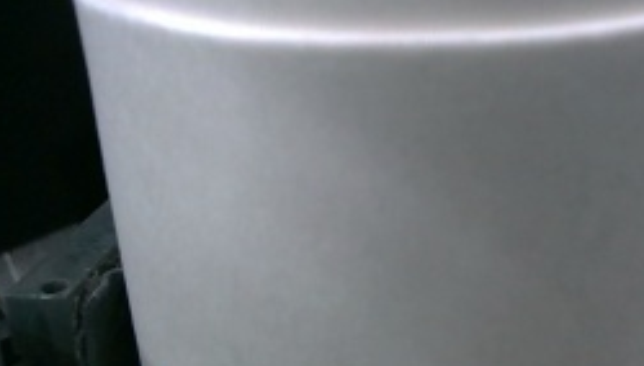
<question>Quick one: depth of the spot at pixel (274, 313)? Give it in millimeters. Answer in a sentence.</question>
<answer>The z-distance from the camera to the spot at pixel (274, 313) is 51 millimeters.</answer>
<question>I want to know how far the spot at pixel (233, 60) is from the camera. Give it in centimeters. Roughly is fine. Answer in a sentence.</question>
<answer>The camera is separated from the spot at pixel (233, 60) by 4 centimeters.</answer>
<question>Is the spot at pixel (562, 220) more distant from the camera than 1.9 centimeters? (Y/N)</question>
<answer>Y</answer>
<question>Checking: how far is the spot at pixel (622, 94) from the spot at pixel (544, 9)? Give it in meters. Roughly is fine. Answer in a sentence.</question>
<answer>The spot at pixel (544, 9) lies at a distance from the spot at pixel (622, 94) of about 0.01 meters.</answer>
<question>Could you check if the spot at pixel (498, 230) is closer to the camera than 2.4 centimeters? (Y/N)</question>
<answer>N</answer>
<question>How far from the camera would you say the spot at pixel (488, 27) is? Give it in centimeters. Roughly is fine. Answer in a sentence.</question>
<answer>Relative to the camera, the spot at pixel (488, 27) sits at a depth of 4 centimeters.</answer>
